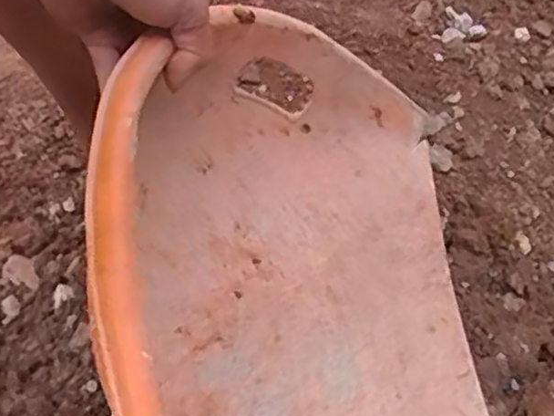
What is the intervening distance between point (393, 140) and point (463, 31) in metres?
0.285

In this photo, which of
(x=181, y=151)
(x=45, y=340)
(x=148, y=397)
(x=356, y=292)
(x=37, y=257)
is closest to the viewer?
(x=148, y=397)

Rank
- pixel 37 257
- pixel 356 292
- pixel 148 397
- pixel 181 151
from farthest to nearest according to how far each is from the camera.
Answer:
1. pixel 37 257
2. pixel 356 292
3. pixel 181 151
4. pixel 148 397

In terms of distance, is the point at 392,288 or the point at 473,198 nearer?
the point at 392,288

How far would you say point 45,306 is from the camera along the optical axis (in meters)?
0.752

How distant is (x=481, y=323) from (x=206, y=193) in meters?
0.385

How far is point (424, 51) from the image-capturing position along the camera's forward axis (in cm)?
83.9

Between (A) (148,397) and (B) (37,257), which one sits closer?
(A) (148,397)

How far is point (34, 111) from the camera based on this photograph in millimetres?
959

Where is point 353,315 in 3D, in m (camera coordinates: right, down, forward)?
(0.065, 0.089, 0.574)

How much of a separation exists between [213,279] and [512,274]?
17.05 inches

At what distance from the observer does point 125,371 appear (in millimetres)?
323

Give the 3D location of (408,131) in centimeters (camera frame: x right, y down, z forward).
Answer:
(12.8, -7.4, 65.2)

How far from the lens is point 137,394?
1.046ft

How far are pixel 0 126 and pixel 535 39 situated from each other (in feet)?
2.353

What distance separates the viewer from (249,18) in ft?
1.581

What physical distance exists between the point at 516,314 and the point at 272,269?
374 millimetres

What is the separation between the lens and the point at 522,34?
0.848 metres

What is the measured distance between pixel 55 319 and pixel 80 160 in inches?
10.08

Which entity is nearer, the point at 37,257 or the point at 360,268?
the point at 360,268

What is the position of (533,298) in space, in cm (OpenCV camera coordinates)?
(30.2, 10.7, 78.6)

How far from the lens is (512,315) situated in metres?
0.776

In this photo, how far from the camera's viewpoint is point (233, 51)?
0.505 metres
